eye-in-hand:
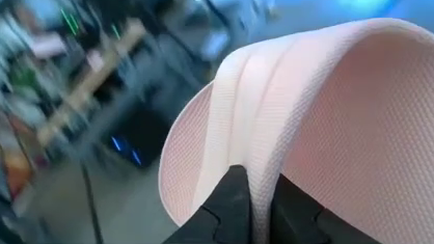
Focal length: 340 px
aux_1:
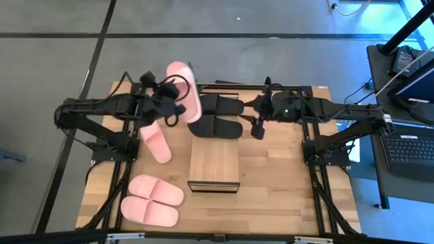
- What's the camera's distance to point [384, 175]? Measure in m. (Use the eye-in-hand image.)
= 0.13
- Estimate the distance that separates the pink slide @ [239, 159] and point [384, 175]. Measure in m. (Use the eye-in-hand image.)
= 0.06
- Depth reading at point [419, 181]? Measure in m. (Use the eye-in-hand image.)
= 0.13
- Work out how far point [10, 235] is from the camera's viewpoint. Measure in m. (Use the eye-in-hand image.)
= 3.14
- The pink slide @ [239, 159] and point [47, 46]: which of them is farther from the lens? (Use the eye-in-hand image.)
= point [47, 46]
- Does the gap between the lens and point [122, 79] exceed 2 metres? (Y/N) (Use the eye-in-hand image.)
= Y
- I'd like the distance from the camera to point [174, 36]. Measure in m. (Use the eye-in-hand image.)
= 3.51
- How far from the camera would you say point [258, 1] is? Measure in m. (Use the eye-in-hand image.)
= 3.84
